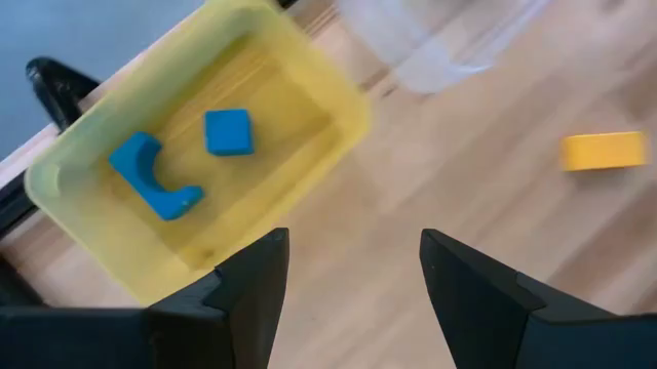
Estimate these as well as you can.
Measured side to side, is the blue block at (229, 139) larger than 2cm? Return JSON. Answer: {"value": true}
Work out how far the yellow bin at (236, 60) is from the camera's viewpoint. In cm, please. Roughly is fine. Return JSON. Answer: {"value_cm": 27}
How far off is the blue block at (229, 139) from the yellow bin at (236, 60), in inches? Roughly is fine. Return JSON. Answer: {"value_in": 3}
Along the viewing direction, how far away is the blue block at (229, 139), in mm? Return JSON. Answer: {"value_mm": 234}
